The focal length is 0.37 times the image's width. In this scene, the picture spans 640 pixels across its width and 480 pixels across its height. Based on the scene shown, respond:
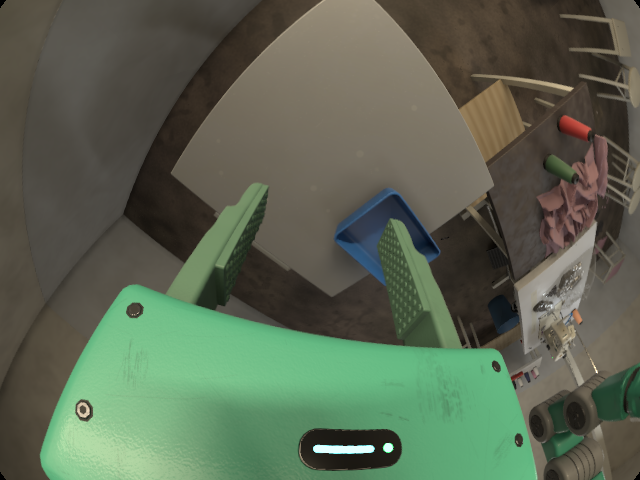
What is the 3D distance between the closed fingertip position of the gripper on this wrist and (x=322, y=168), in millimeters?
201

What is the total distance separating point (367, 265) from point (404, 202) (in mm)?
131

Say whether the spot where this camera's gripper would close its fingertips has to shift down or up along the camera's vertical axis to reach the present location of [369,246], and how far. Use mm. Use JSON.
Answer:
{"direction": "down", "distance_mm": 28}

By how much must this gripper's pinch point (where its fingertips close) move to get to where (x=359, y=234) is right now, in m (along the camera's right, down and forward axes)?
(0.061, 0.008, 0.246)

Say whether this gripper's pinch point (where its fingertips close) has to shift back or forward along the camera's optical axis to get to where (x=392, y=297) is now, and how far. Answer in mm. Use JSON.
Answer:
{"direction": "back", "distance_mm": 35}

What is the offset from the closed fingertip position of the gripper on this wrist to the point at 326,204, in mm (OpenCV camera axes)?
(6, -38, 216)

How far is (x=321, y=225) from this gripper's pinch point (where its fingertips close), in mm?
239

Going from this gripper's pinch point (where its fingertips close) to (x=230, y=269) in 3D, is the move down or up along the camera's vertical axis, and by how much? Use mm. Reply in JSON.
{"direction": "down", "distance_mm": 28}

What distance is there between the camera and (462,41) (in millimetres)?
754

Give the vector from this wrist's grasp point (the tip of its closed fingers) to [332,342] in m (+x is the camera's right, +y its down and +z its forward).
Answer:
(-0.001, 0.039, -0.097)

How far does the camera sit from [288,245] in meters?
0.41

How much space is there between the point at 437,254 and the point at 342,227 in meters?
0.18

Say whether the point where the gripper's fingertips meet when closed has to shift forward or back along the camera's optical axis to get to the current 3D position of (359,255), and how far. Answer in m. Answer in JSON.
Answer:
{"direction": "forward", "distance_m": 0.250}

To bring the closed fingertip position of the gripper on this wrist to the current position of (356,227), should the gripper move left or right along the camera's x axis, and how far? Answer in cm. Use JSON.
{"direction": "right", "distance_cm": 5.5}

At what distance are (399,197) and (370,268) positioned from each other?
5.49 inches

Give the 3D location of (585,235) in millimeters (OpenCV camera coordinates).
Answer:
(1126, -19, 553)

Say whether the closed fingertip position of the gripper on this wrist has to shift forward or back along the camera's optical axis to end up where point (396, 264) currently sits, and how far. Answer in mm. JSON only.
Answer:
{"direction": "back", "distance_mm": 29}

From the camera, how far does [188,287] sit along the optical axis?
61 millimetres

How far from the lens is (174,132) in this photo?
1053mm

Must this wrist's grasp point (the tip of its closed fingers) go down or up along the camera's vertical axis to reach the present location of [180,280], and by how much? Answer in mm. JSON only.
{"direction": "down", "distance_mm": 29}
